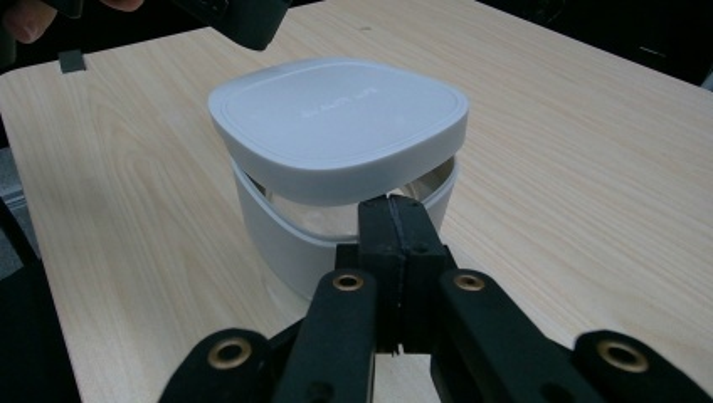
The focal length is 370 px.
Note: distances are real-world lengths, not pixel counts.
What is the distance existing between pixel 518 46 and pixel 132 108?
0.435 meters

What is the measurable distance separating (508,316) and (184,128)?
1.010 feet

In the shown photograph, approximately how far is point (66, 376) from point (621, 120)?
461 millimetres

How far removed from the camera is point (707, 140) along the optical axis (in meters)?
0.333

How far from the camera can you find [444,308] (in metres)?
0.068

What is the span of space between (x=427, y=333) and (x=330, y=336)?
0.096ft

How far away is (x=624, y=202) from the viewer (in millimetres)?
271

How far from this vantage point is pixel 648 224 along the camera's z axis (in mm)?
258

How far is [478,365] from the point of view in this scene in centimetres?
5.5

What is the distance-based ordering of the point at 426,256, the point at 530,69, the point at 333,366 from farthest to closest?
the point at 530,69, the point at 426,256, the point at 333,366

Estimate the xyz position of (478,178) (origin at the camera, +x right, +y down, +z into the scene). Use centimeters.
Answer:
(9.4, -1.7, 28.1)

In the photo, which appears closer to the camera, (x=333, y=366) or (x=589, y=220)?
(x=333, y=366)

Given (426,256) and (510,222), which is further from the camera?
(510,222)

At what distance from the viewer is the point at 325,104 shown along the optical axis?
114mm

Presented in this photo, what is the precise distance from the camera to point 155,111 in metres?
0.320

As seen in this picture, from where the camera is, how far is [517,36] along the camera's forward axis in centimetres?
47.2

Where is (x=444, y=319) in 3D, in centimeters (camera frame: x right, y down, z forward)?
(1.7, 2.2, 6.9)

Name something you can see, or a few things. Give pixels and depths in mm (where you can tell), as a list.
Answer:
- white band [278, 234]
- lid [337, 108]: 110 mm
